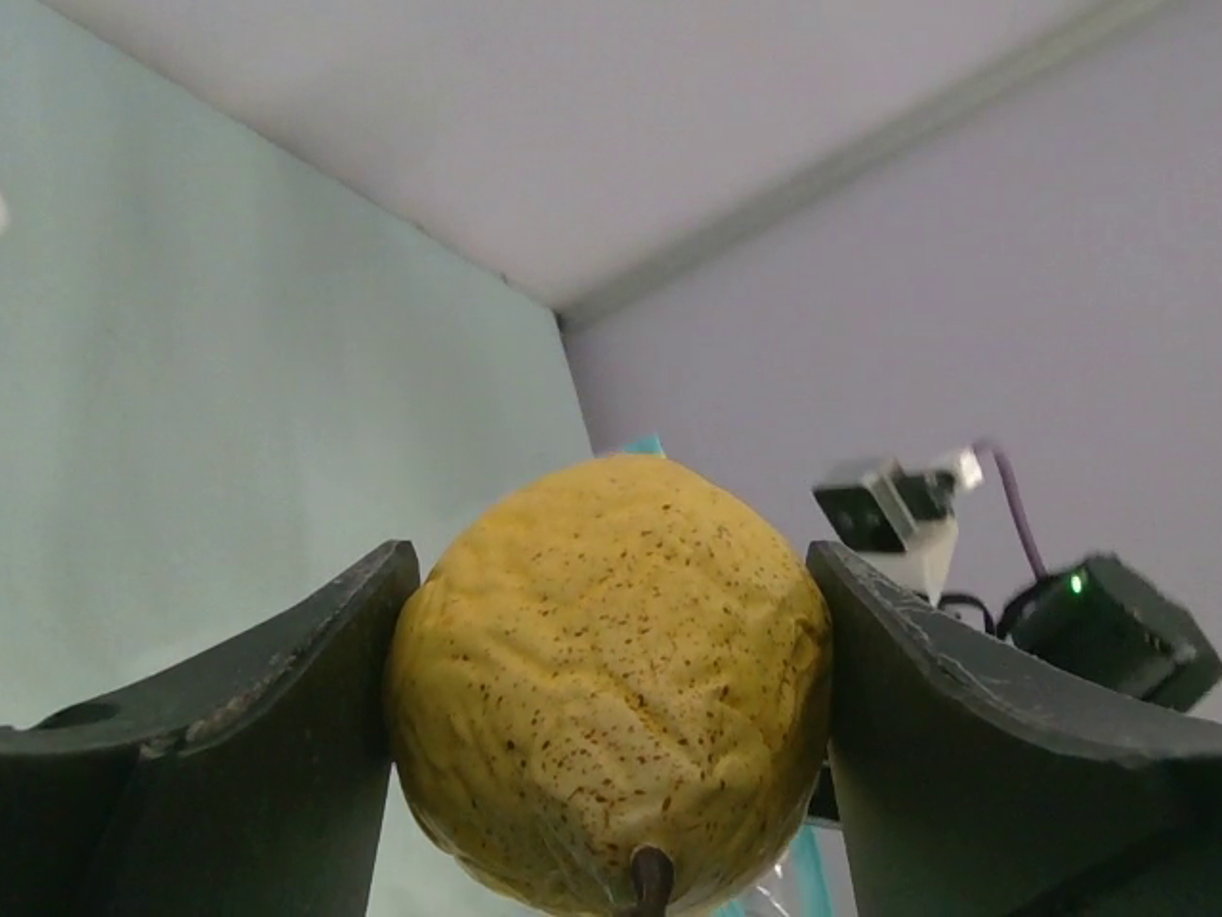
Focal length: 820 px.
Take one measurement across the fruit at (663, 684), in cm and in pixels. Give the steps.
Real span ≈ 6.2 cm
Edges: (386, 684), (829, 684)
Span in pixels = 829 - 386 = 443 px
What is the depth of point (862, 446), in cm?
91.3
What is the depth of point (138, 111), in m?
0.571
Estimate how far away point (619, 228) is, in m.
0.962
